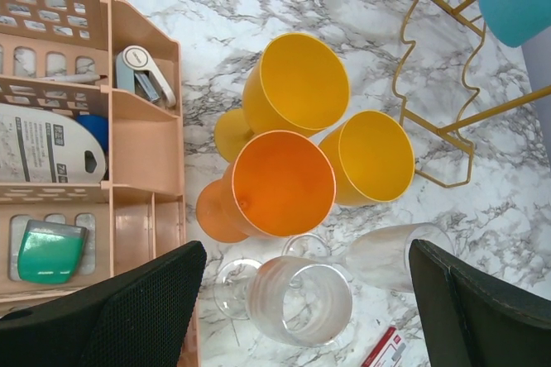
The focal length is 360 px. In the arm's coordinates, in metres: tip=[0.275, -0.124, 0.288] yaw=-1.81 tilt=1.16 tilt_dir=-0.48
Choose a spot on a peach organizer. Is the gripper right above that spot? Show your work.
Peach organizer: pixel (84, 29)
Spot straight below the gripper: (190, 269)
Error right in the picture ≈ -0.120 m
Error up in the picture ≈ 0.219 m
Picture right, in the arm's axes = (cos(yaw), sin(yaw)) = (cos(-1.81), sin(-1.81)) = (-0.237, -0.972)
Picture up, in the arm's axes = (-sin(yaw), cos(yaw)) = (0.972, -0.237)
Move = error right * picture right + error up * picture up = -0.120 * (-0.237, -0.972) + 0.219 * (0.972, -0.237) = (0.241, 0.065) m
Goal = tip + move = (0.275, -0.124) + (0.241, 0.065) = (0.516, -0.059) m
Length of the move = sqrt(0.241^2 + 0.065^2) = 0.250 m
Lined up (within 0.02 m)? 0.250 >= 0.02, so no
